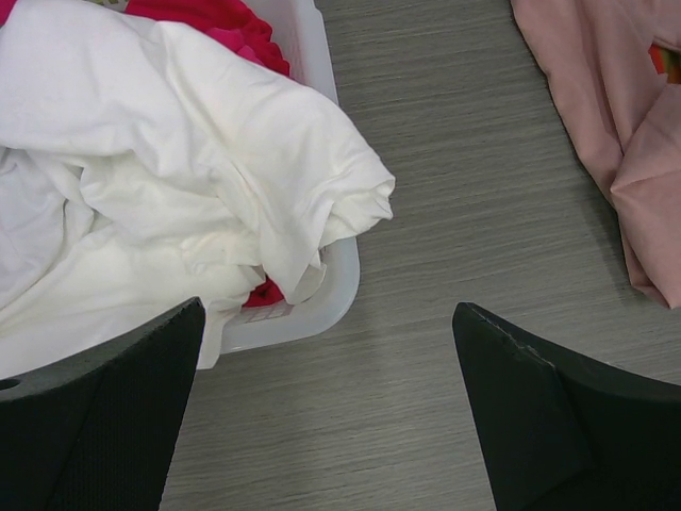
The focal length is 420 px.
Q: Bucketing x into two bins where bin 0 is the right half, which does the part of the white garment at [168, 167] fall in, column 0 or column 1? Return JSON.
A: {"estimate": "column 1"}
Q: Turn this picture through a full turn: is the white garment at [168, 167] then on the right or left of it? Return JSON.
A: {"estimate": "left"}
